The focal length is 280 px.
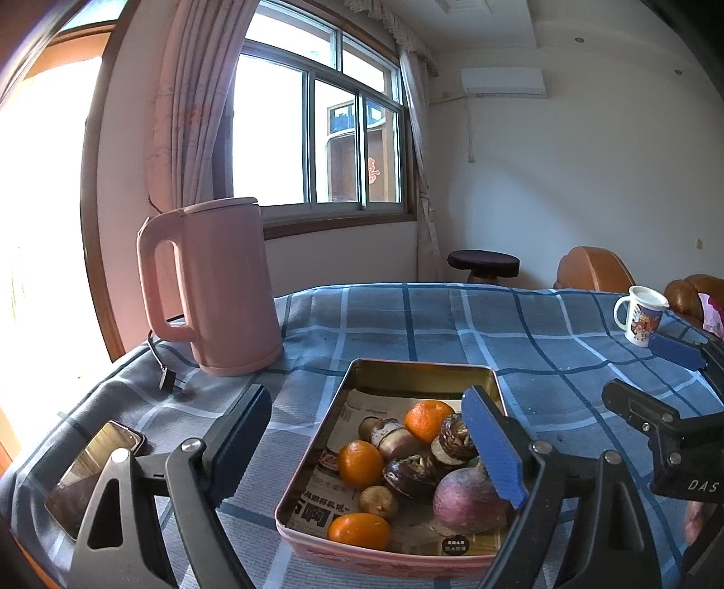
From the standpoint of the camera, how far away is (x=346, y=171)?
1733 mm

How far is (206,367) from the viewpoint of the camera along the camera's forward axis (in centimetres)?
33.7

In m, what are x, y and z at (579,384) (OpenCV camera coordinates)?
(0.282, 0.095, 0.275)

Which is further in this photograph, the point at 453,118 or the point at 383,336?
the point at 453,118

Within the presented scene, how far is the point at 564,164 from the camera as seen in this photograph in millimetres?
1713

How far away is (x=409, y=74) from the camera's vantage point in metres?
1.688

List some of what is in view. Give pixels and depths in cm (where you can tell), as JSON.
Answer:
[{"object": "pink electric kettle", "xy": [217, 286], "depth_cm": 30.7}, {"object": "pink-sided metal tin", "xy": [421, 372], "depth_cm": 28.3}, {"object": "purple turnip", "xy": [471, 499], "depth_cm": 12.9}, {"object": "small brown fruit", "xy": [378, 501], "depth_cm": 15.4}, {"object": "phone", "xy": [93, 471]}]

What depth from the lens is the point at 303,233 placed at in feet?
4.510

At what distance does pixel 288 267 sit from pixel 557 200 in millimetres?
2284

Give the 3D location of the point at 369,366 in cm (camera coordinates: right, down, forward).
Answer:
(0.5, 5.7, 29.3)

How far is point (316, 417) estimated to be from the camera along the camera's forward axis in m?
0.266

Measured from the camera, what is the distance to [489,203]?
2.272m

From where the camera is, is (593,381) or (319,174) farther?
(319,174)

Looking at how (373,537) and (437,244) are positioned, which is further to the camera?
(437,244)

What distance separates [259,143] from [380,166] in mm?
1234

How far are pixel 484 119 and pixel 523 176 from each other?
66.2 cm

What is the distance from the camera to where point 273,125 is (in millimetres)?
1141

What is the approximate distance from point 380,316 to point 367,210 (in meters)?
1.649
